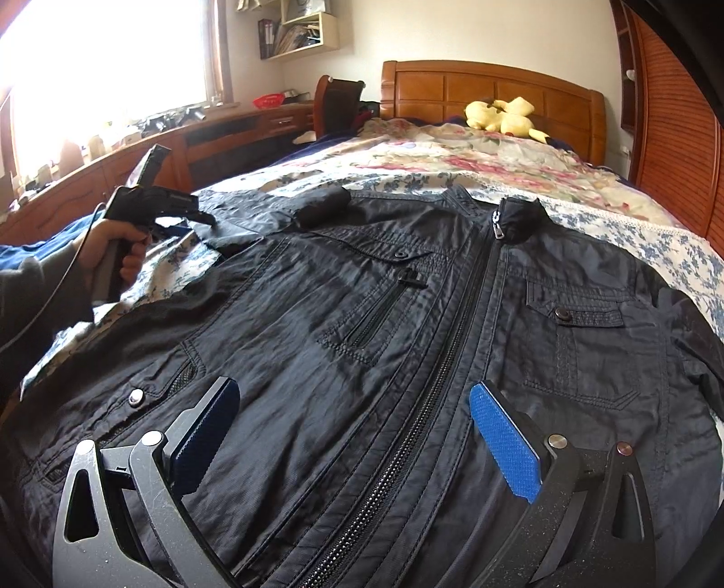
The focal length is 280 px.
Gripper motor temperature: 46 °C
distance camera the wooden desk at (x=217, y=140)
~41.5 inches
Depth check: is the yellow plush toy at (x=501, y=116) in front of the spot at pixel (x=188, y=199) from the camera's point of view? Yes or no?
No
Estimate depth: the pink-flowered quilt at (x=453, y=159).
~31.5 inches
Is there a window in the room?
Yes, on the left.
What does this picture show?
A dark jacket is laid out on a bed, with gripper jaws in the foreground and a hand holding a black device on the left.
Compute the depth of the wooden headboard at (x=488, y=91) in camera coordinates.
~45.1 inches
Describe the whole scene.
This is a bedroom with bright light coming in and wooden furniture around the walls. A piece of dark clothing is spread over floral bedding, and a yellow plush toy rests near the headboard. Someone's hand reaches in from the left, gripping a black device with a cable.
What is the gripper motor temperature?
The gripper motor temperature is 46 °C.
